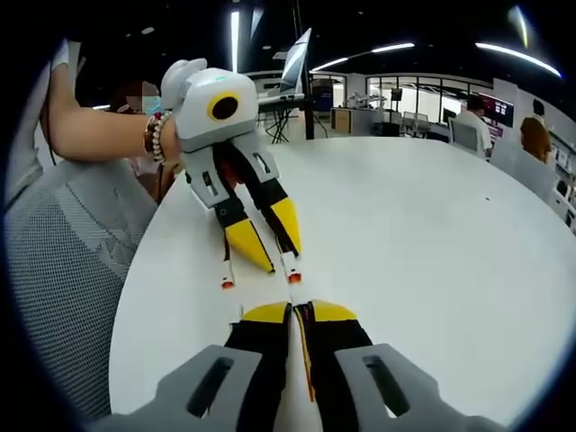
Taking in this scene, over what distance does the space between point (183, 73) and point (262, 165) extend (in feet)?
0.394

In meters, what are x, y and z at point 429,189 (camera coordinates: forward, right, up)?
(0.271, 0.236, 0.052)

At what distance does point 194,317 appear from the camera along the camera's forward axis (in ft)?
0.390

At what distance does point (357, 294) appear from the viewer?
0.132m

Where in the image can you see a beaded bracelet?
(151, 144)

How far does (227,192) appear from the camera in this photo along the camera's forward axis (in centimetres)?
15.6

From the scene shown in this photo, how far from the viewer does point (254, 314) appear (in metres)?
0.091

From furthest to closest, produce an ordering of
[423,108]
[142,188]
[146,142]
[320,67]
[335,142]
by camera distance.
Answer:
[320,67] > [423,108] > [335,142] > [142,188] > [146,142]

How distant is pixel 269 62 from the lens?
13.322 feet

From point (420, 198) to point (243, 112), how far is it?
0.267 meters

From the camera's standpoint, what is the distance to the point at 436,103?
11.398ft

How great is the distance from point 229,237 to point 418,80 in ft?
21.117

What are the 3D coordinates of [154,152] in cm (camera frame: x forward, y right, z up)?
(16.9, -16.6, 7.9)

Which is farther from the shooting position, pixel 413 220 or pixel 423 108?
pixel 423 108

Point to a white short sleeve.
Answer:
(60, 58)

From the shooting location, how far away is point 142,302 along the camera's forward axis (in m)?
0.122

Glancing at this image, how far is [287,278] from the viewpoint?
0.151 m

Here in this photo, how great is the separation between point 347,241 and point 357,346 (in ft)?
0.421

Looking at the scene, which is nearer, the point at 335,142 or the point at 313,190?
the point at 313,190
